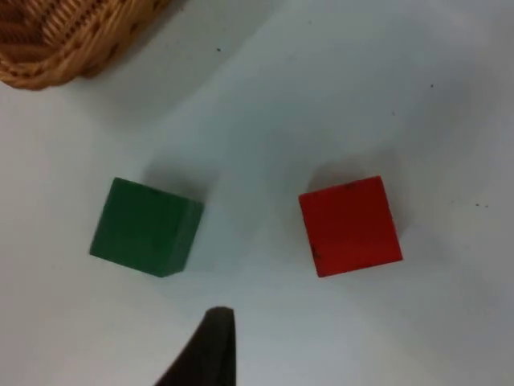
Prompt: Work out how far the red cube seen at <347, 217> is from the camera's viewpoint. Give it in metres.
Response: approx. 0.278 metres

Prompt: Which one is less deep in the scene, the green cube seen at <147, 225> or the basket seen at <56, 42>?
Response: the green cube

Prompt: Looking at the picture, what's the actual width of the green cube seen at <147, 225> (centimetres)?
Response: approx. 6.1 centimetres

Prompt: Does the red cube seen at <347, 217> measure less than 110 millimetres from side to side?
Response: yes

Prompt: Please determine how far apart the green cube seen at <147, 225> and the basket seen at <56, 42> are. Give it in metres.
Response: approx. 0.158 metres

